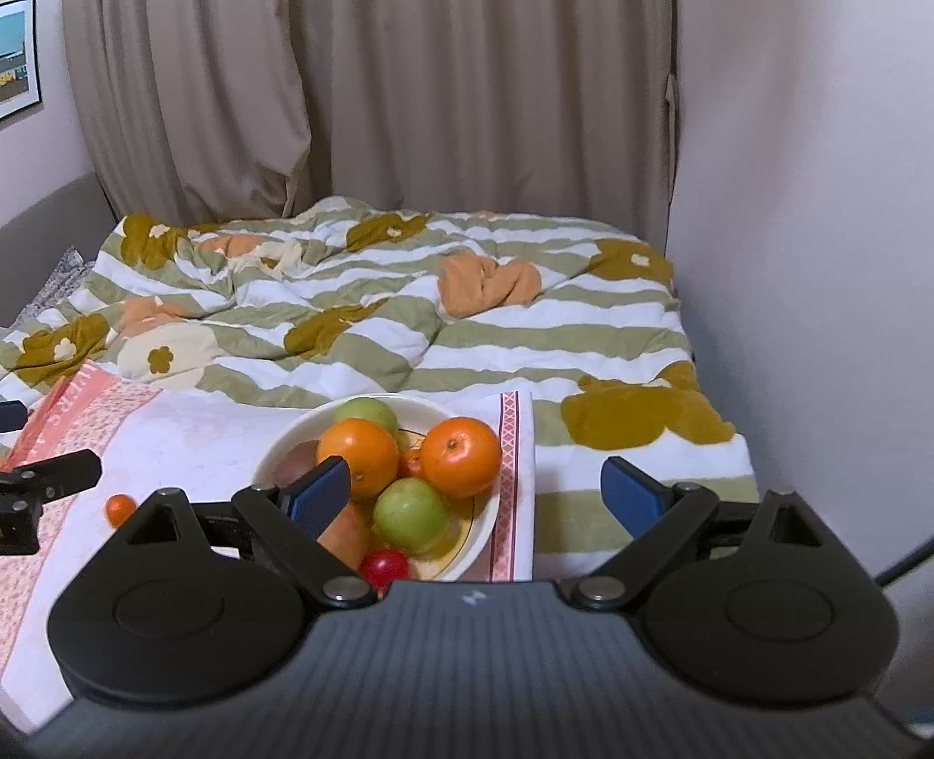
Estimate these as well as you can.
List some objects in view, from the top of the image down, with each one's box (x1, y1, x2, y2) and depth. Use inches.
- beige curtain: [64, 0, 672, 246], 41.7 in
- striped floral blanket: [0, 197, 757, 576], 36.3 in
- white bowl: [252, 394, 499, 582], 15.0 in
- green apple: [334, 397, 398, 437], 13.6 in
- orange fruit: [419, 417, 501, 498], 11.4 in
- orange fruit: [316, 418, 399, 499], 11.3 in
- orange cherry tomato: [398, 449, 424, 479], 12.8 in
- green apple: [373, 478, 450, 555], 10.9 in
- orange cherry tomato: [105, 494, 137, 529], 11.1 in
- red fruit: [359, 549, 410, 593], 10.3 in

